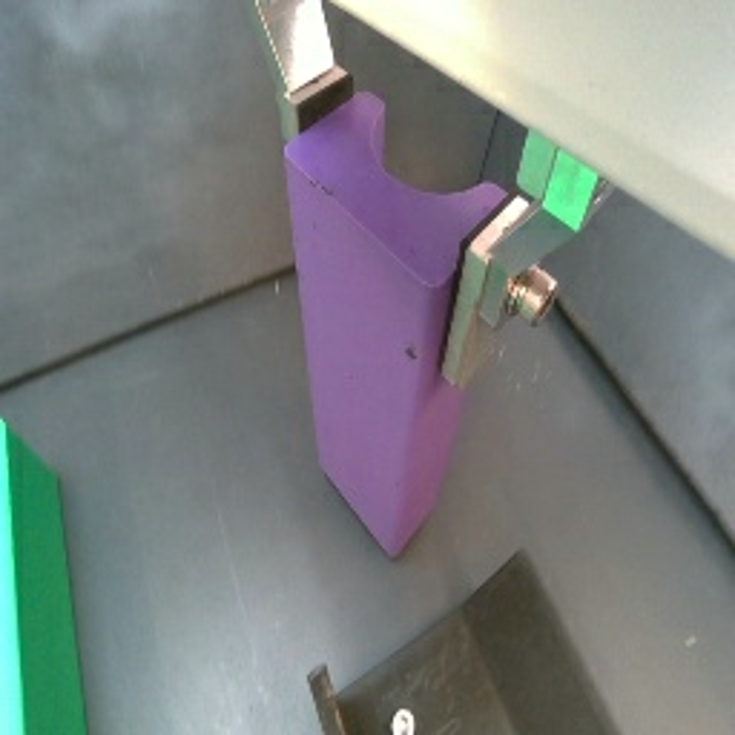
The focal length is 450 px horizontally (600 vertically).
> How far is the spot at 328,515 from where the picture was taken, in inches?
I'd estimate 10.0in.
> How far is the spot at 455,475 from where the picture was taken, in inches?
I'd estimate 10.5in.
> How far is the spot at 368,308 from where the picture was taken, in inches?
I'd estimate 5.6in.
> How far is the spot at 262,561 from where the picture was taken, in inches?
I'd estimate 9.6in.
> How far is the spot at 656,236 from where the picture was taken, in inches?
I'd estimate 10.9in.
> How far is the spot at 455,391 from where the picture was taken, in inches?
I'd estimate 6.8in.
